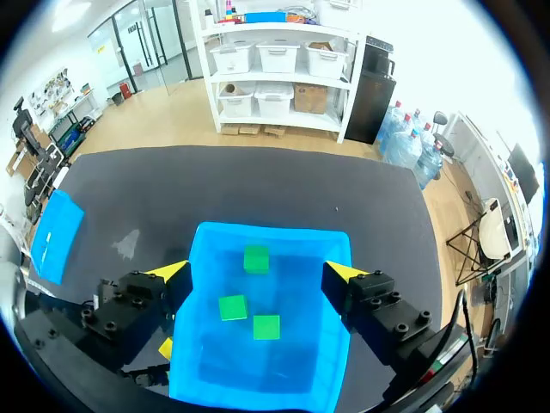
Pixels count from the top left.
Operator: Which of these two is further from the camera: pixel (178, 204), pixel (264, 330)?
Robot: pixel (178, 204)
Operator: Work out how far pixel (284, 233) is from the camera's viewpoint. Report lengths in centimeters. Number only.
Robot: 18.6
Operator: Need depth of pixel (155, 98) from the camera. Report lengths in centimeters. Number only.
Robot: 231.5
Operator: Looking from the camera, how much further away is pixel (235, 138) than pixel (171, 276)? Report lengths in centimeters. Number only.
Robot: 142.6
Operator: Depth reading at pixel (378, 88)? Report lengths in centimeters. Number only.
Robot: 97.2
